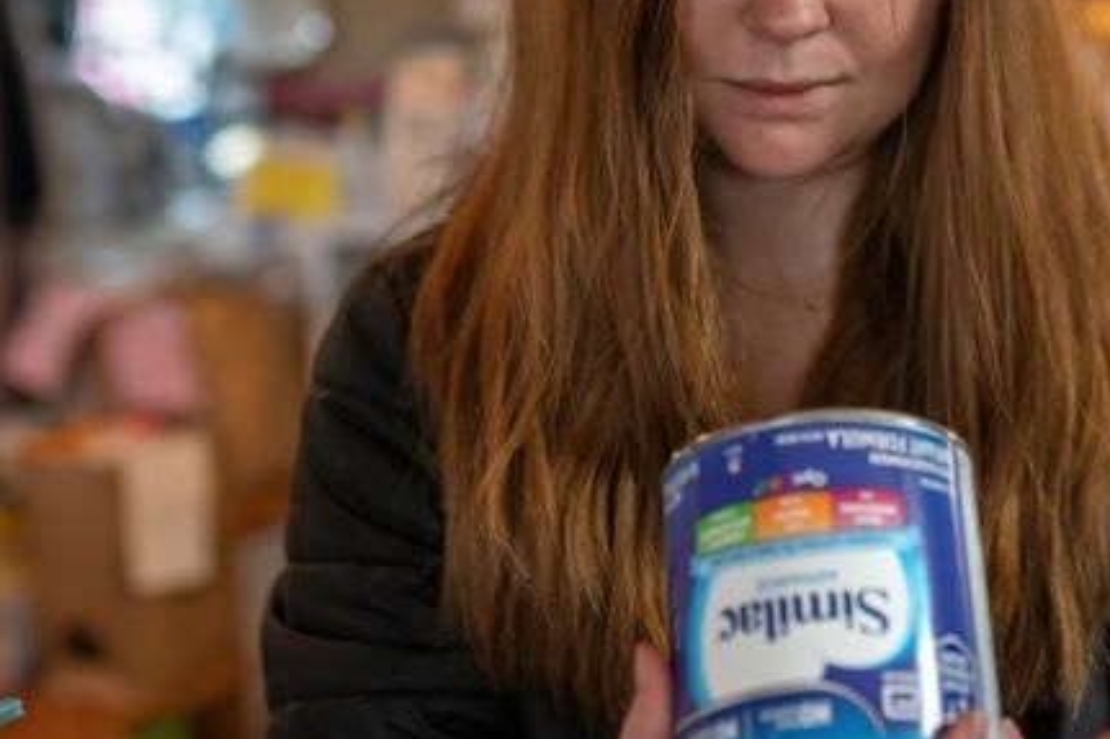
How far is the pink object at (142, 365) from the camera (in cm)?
294.3
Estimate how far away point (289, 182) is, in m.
3.06
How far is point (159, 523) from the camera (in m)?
2.85
